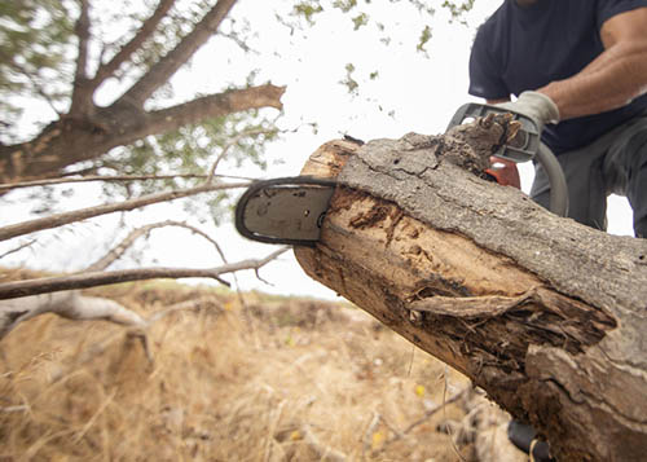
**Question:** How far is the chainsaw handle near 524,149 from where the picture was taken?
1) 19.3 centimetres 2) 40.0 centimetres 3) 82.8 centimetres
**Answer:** 3)

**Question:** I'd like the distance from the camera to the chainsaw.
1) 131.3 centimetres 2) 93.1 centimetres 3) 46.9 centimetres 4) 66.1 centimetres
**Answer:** 4)

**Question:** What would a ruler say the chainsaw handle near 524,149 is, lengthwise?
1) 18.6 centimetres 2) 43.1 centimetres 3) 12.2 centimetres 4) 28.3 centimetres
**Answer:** 4)

